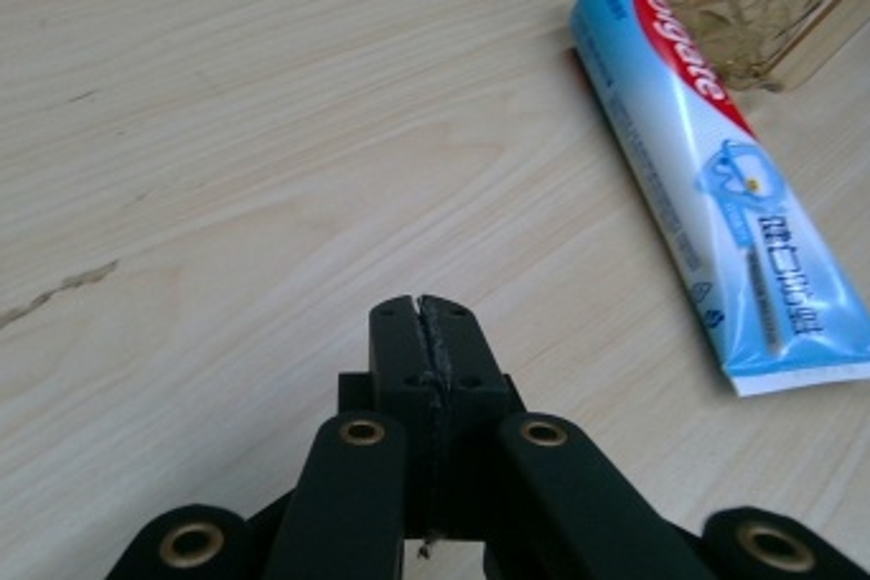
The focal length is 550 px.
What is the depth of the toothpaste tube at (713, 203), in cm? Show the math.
Physical span ≈ 4.4 cm
Edges: (664, 235), (773, 165)
Apparent span = √((773 - 664)² + (235 - 165)²) = 130 px
Depth = focal length · physical span / apparent span = 550 · 4.4 / 130 = 18.6 cm
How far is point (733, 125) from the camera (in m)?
0.199
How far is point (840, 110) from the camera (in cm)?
26.1
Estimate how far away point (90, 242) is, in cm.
17.7
